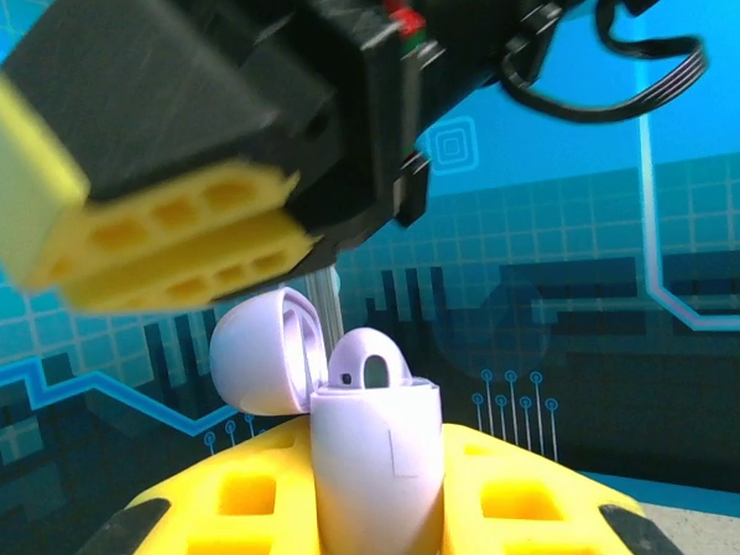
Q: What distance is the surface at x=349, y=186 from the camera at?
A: 12 centimeters.
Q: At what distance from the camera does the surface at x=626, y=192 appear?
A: Looks like 59 centimeters.
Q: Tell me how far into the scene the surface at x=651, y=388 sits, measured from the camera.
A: The depth is 61 centimeters.
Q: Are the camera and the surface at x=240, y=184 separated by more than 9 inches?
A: No
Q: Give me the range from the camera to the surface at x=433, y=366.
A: I'd estimate 77 centimeters.
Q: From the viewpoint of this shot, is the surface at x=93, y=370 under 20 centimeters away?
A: No
